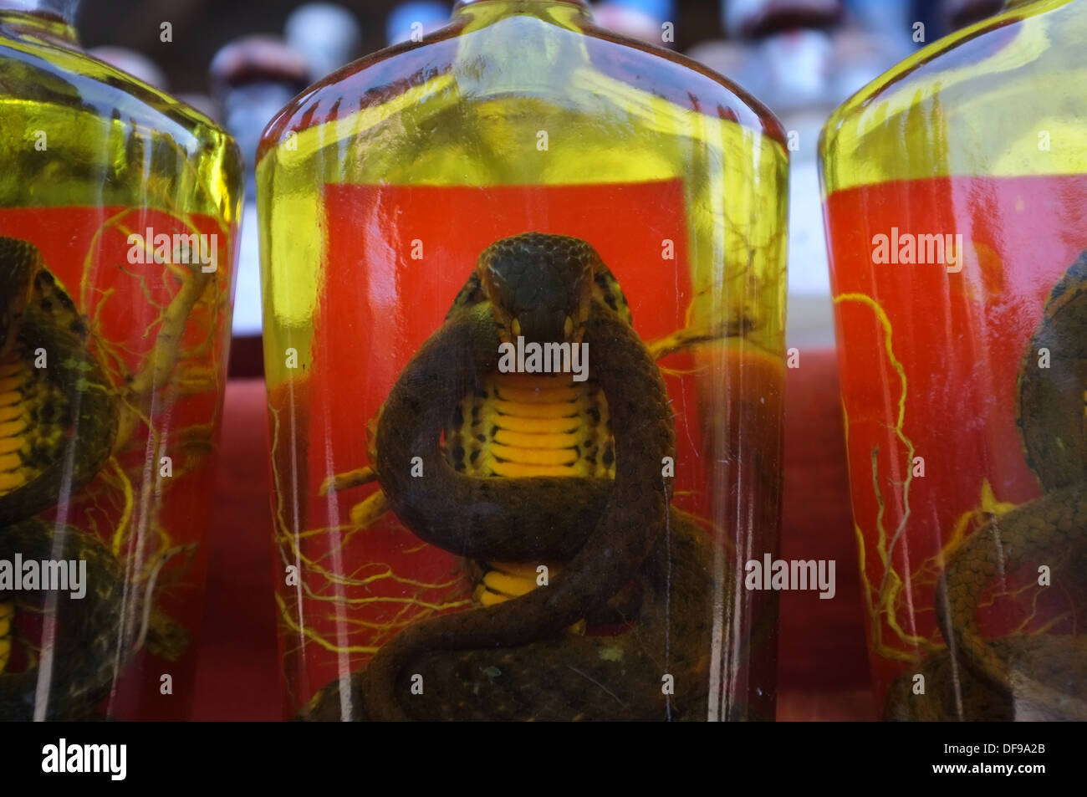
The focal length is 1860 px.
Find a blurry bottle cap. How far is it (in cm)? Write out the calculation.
Location: (257, 63)
Edges: (211, 64), (308, 63)
Span in the image = sqrt((308 - 211)**2 + (64 - 63)**2) = 97 px
Actual span ~ 2.9 cm
Distance = focal length * actual span / span in the image = 1860 * 2.9 / 97 = 55.6 cm
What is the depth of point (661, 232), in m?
0.411
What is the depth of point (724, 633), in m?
0.402
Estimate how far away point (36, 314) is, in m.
0.407
